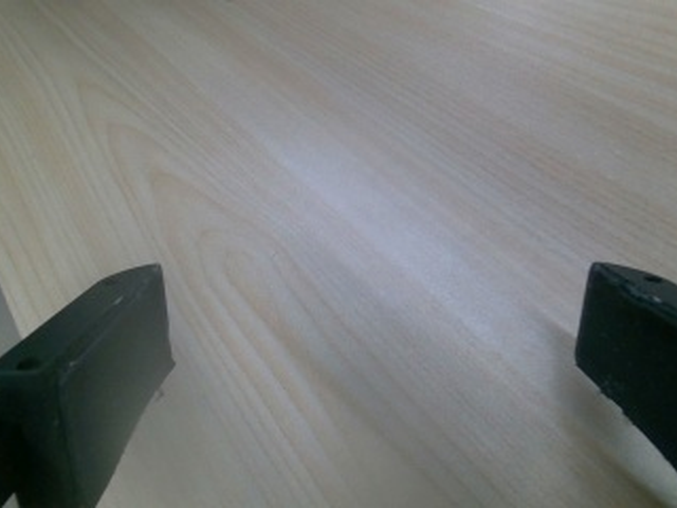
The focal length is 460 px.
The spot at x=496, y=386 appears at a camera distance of 4.5 inches.
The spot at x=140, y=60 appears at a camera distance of 8.2 inches.
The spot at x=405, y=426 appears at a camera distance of 4.5 inches.
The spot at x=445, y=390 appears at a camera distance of 4.6 inches.
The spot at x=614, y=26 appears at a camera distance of 6.0 inches.
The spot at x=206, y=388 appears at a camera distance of 5.2 inches.
